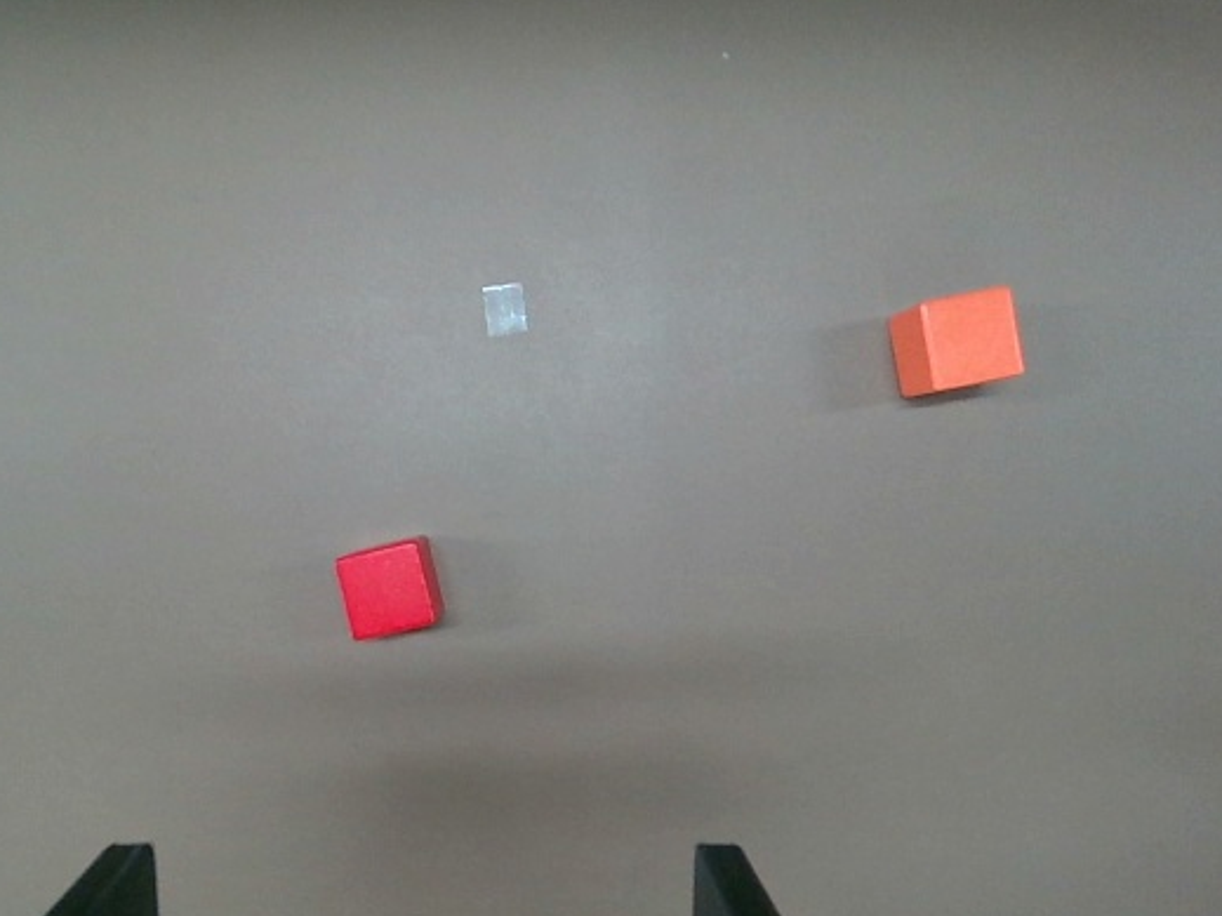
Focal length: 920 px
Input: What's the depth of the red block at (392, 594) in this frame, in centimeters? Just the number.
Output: 51.5
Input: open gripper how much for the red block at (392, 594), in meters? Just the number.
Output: 0.054
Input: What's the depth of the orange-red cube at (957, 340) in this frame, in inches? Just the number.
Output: 19.7
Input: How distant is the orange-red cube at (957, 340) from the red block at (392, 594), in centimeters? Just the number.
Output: 34.4
